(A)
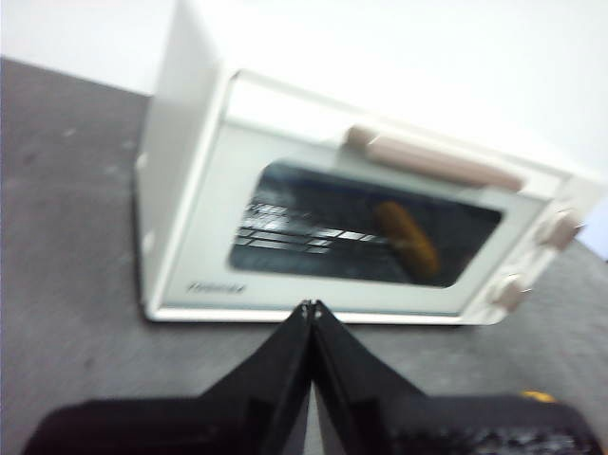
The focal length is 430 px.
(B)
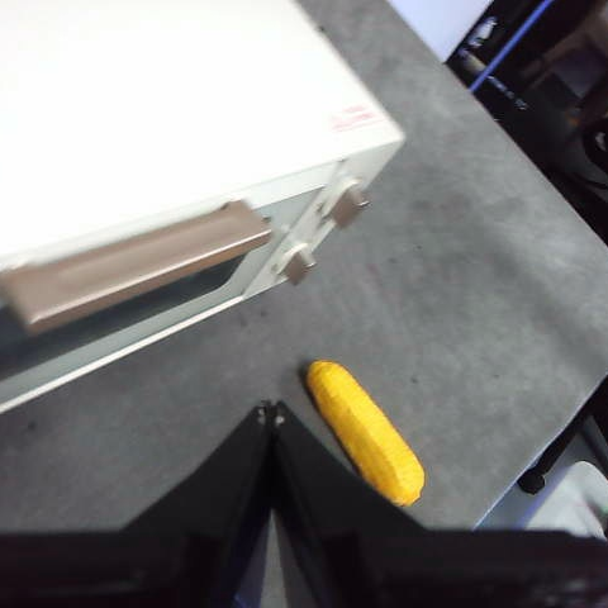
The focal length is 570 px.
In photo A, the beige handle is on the right.
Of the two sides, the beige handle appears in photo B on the left.
